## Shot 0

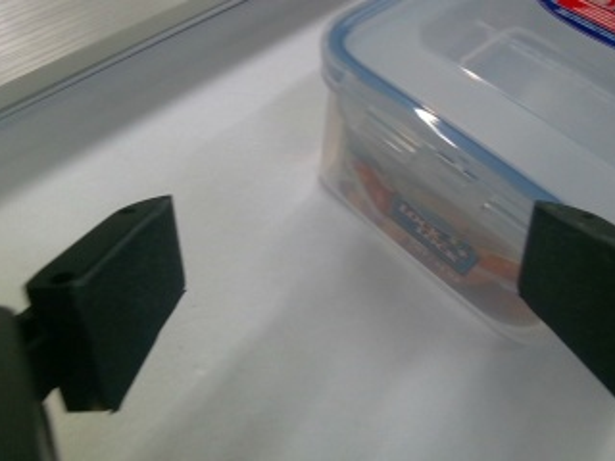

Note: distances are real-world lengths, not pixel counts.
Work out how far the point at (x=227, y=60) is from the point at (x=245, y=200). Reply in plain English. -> Just about 92 millimeters.
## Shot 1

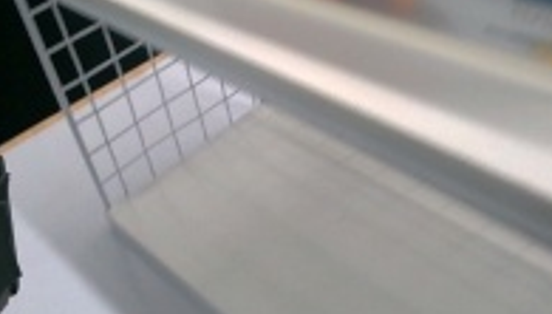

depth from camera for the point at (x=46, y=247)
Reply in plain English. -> Maybe 421 millimeters.
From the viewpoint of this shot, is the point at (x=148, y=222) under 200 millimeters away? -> nope
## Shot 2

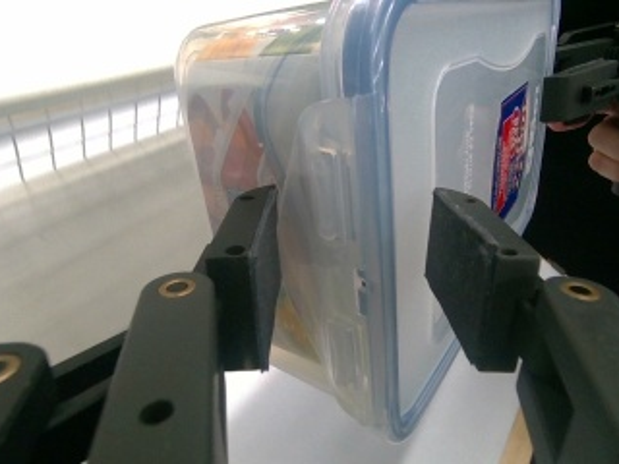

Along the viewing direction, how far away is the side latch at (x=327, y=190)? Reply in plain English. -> Looks like 112 millimeters.
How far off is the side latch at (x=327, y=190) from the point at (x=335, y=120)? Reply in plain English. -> My estimate is 19 millimeters.
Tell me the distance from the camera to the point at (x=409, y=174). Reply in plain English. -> Roughly 126 millimeters from the viewpoint.
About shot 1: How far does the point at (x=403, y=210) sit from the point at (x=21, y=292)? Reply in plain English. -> Around 251 millimeters.
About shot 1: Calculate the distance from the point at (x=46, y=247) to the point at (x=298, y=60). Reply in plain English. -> Looks like 301 millimeters.
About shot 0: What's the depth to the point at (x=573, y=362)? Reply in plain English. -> Somewhere near 147 millimeters.
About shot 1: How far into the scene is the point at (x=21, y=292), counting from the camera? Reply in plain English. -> Around 393 millimeters.
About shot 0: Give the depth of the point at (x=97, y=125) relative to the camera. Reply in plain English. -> Estimated at 190 millimeters.
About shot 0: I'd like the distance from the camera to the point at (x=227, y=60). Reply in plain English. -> It's roughly 222 millimeters from the lens.
